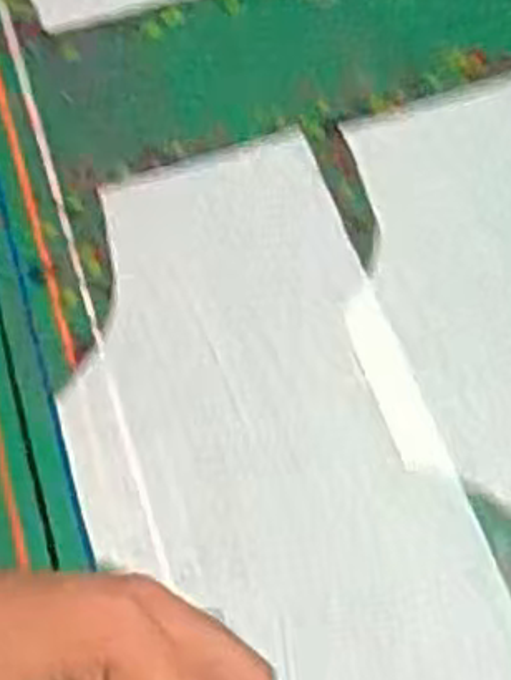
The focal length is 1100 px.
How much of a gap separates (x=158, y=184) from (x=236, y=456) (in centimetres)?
17.3

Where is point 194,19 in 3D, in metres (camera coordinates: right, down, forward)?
(-0.041, -0.217, 0.728)

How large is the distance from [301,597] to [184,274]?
0.188 m

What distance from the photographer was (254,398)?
0.586 meters

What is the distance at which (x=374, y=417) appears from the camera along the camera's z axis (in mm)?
579

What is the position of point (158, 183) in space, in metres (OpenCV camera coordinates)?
(-0.057, -0.092, 0.644)

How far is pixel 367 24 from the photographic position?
2.381 ft

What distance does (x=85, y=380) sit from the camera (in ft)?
1.921

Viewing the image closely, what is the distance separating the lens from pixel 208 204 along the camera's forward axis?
63.4 cm

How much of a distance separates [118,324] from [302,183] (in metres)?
0.134

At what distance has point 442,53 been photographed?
0.721 m

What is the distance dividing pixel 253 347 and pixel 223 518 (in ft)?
0.311

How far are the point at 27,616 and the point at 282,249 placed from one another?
295 mm

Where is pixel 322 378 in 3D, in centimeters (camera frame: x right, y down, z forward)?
(3.6, 2.0, 59.0)

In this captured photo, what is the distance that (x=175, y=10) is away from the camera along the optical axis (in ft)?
2.379

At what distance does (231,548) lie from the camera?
0.547m

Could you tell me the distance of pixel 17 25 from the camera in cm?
73.5
